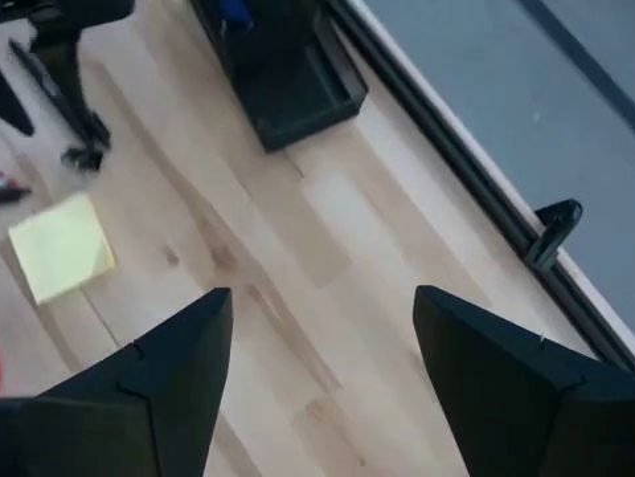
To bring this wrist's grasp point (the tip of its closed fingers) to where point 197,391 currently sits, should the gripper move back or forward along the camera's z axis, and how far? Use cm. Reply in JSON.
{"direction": "back", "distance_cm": 3.3}

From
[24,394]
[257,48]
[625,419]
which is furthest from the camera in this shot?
[257,48]

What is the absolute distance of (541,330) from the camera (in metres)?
0.420

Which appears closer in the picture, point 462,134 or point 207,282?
point 207,282

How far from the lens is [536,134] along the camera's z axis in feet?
4.598

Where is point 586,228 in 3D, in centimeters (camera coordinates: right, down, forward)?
(82.2, -3.1, 136.0)

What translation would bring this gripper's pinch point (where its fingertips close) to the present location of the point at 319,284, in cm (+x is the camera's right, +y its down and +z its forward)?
(-0.3, 2.4, 29.5)

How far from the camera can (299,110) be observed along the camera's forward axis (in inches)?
17.02

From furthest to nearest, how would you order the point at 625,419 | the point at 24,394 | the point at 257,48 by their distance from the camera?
the point at 257,48 → the point at 24,394 → the point at 625,419

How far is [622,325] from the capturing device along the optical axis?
419mm

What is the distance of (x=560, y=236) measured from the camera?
0.401 metres

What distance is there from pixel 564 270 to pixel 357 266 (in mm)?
194

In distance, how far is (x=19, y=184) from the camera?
0.390m

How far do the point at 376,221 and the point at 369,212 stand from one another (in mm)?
11

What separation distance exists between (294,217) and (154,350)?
13.65 inches

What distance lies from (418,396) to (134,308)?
0.269m

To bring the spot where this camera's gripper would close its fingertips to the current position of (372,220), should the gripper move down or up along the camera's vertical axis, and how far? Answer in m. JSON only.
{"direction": "up", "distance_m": 0.036}

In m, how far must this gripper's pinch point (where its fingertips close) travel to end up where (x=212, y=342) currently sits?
0.036

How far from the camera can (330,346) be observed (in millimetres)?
395

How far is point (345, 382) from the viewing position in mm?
390

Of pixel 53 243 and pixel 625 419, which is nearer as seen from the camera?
pixel 625 419

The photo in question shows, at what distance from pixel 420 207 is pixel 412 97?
110 mm

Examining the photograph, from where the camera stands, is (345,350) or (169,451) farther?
(345,350)

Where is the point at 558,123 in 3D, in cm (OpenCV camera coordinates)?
(77.1, -36.7, 141.8)

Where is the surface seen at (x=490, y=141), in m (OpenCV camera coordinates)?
(0.538, -0.305, 1.378)

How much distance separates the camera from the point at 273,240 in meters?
0.408

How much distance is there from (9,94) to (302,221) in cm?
25.3
